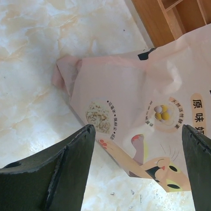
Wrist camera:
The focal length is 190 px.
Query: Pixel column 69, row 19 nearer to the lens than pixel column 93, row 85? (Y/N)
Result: N
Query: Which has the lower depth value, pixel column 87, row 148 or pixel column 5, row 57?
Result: pixel column 87, row 148
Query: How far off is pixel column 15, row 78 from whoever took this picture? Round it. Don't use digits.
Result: nine inches
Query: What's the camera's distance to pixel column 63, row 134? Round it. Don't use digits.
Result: ten inches
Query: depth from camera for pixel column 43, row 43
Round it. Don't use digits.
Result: ten inches
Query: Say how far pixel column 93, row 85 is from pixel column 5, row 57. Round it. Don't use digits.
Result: four inches
